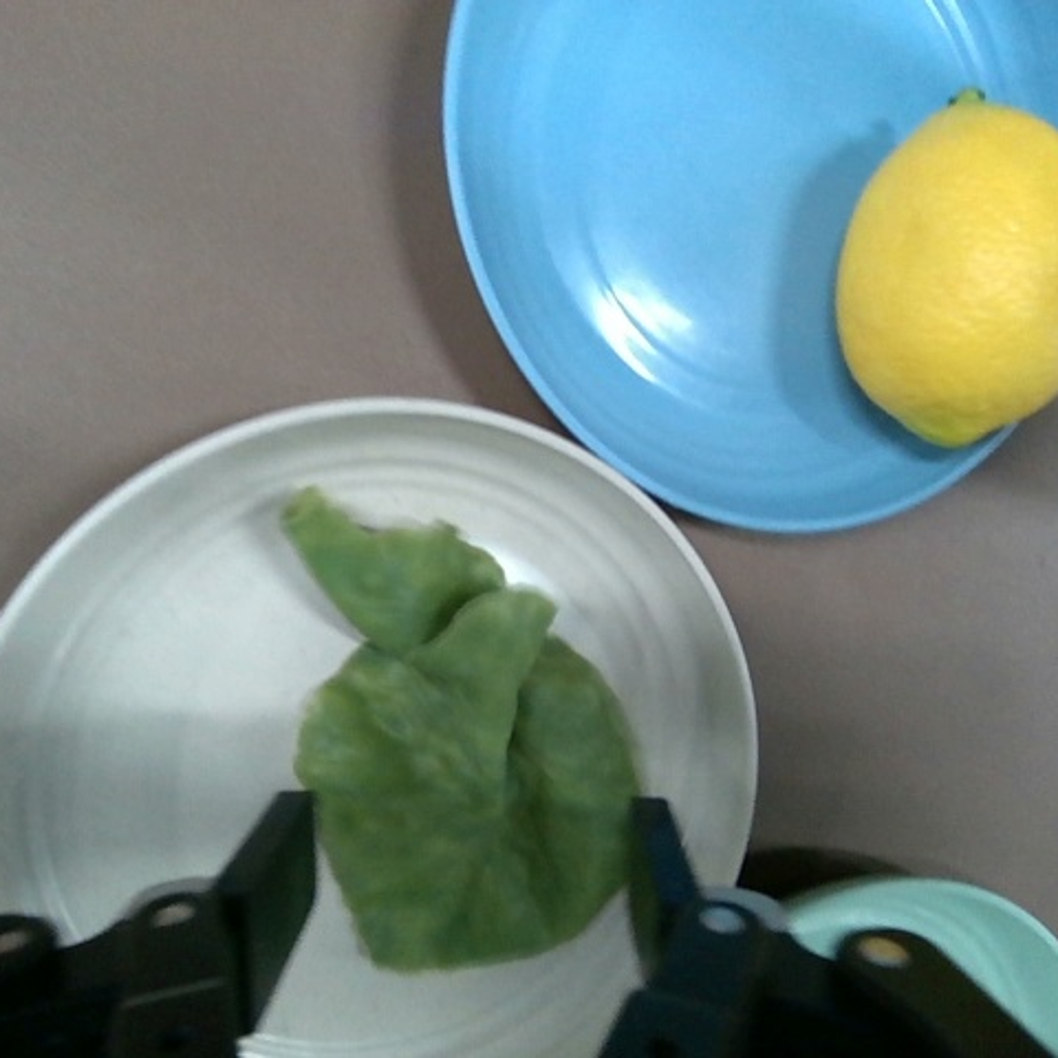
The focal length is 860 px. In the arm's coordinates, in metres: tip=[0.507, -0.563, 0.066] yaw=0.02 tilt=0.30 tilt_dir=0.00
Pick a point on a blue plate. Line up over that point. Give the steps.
Blue plate: at (662, 159)
Spot straight below the gripper: (435, 791)
Error right in the picture: about 0.070 m
Error up in the picture: about 0.157 m
Picture right, in the arm's axes = (cos(yaw), sin(yaw)) = (cos(0.02), sin(0.02)) = (1.000, 0.020)
Picture up, in the arm's axes = (-sin(yaw), cos(yaw)) = (-0.020, 1.000)
Move = error right * picture right + error up * picture up = 0.070 * (1.000, 0.020) + 0.157 * (-0.020, 1.000) = (0.067, 0.158) m
Target = tip + move = (0.507, -0.563) + (0.067, 0.158) = (0.574, -0.405) m
Distance to move = sqrt(0.067^2 + 0.158^2) = 0.172 m
Lined up before the move (within 0.02 m)? 0.172 >= 0.02, so no
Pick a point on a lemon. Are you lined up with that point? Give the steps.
Lemon: at (975, 274)
Spot straight below the gripper: (435, 791)
Error right in the picture: about 0.128 m
Error up in the picture: about 0.119 m
Picture right, in the arm's axes = (cos(yaw), sin(yaw)) = (cos(0.02), sin(0.02)) = (1.000, 0.020)
Picture up, in the arm's axes = (-sin(yaw), cos(yaw)) = (-0.020, 1.000)
Move = error right * picture right + error up * picture up = 0.128 * (1.000, 0.020) + 0.119 * (-0.020, 1.000) = (0.126, 0.122) m
Target = tip + move = (0.507, -0.563) + (0.126, 0.122) = (0.633, -0.441) m
Distance to move = sqrt(0.126^2 + 0.122^2) = 0.175 m
Lined up (within 0.02 m)? 0.175 >= 0.02, so no
